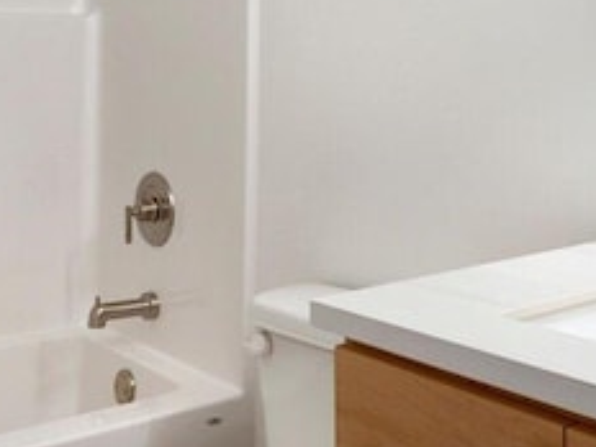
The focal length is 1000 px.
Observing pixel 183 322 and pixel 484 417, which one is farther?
pixel 183 322

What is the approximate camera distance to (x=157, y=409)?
6.71 feet

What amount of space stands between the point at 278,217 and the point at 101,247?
77 centimetres

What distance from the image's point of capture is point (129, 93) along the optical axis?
2.49 metres

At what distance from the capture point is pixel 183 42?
7.47 ft

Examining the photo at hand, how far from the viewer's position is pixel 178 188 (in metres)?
2.32

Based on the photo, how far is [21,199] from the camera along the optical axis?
258 centimetres

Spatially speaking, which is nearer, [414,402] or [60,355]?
[414,402]

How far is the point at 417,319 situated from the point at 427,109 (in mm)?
767

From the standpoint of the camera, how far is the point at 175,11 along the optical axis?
90.3 inches

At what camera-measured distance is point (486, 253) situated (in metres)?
1.66

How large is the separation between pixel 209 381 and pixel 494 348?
133cm

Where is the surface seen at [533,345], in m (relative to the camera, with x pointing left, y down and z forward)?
(-0.22, 0.11, 0.94)

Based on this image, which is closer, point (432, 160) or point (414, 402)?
point (414, 402)

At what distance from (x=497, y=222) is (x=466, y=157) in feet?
0.40

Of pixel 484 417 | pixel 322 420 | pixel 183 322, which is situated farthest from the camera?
pixel 183 322

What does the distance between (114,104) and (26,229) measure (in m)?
0.39

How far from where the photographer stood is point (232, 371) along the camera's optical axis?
2.17m

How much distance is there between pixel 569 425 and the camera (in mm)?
876

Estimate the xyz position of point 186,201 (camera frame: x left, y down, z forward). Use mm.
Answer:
(252, -53, 2293)

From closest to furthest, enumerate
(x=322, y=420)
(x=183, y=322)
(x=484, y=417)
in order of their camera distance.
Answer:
(x=484, y=417), (x=322, y=420), (x=183, y=322)

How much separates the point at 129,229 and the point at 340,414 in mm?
1361

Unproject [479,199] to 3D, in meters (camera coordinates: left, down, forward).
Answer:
(-0.30, -0.04, 1.66)
